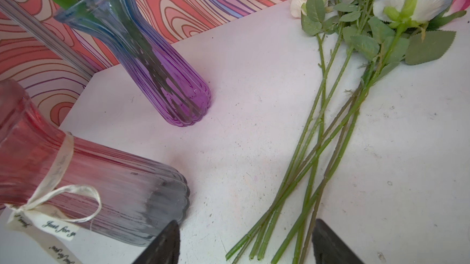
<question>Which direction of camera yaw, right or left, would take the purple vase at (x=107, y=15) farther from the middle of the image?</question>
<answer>right</answer>
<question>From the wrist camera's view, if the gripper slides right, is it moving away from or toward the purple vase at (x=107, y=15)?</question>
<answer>away from</answer>
